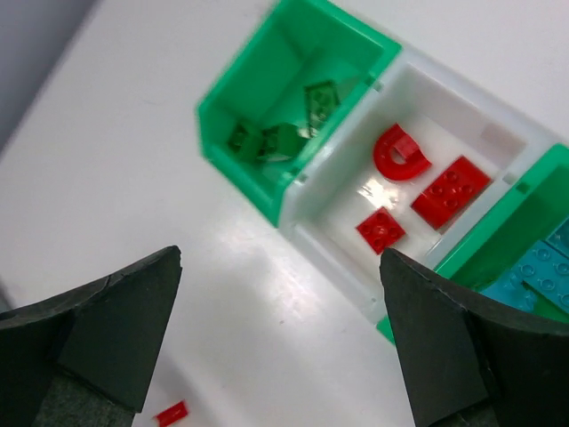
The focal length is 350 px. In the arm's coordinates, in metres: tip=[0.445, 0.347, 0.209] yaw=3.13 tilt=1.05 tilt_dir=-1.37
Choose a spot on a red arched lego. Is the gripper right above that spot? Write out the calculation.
Red arched lego: at (396, 140)
Where the gripper would land: (359, 257)
Error right in the image ≈ 0.039 m
Error up in the image ≈ 0.104 m
Image right, in the arm's axes = (cos(yaw), sin(yaw)) = (cos(3.13), sin(3.13)) = (-1.000, 0.012)
Image up, in the arm's axes = (-sin(yaw), cos(yaw)) = (-0.012, -1.000)
Move = error right × image right + error up × image up = 0.039 × (-1.000, 0.012) + 0.104 × (-0.012, -1.000) = (-0.040, -0.104) m
Target = tip + move = (0.445, 0.347) + (-0.040, -0.104) = (0.405, 0.243) m
Length of the move = √((-0.040)² + (-0.104)²) = 0.111 m
Lined up (within 0.02 m)? 0.111 ≥ 0.02, so no
